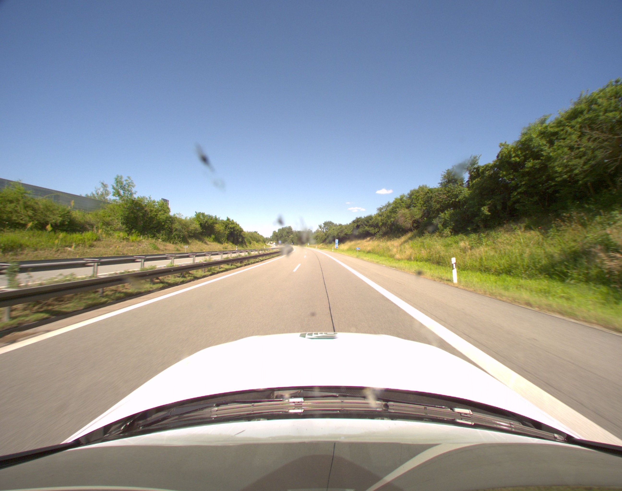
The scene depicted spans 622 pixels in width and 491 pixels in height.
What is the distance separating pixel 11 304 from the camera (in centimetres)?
445

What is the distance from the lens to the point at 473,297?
6.52 meters

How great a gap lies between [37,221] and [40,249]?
3550 mm

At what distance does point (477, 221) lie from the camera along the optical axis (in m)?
17.4

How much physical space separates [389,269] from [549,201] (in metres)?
11.6

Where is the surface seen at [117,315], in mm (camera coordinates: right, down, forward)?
(-4729, 1695, 5564)

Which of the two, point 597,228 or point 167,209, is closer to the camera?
point 597,228

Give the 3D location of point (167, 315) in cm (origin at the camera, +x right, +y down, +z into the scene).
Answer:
(-347, 164, 545)

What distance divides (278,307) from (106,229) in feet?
114

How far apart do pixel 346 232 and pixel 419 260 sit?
5111cm

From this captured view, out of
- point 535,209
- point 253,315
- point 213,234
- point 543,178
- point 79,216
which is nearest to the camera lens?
point 253,315

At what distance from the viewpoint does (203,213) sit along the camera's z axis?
54949 millimetres

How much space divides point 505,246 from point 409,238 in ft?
51.0

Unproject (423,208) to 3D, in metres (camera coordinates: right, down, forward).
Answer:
(13.24, -4.31, 28.47)

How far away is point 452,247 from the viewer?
1751 cm

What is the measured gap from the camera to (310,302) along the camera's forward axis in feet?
20.6

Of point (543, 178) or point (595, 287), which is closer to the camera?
point (595, 287)

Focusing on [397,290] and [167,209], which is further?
[167,209]

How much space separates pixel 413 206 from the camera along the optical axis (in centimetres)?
3012

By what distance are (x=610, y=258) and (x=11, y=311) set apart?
16009 millimetres

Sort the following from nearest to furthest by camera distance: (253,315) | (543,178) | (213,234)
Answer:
(253,315) → (543,178) → (213,234)

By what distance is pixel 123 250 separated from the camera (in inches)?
1105

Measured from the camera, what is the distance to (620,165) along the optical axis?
11124 millimetres
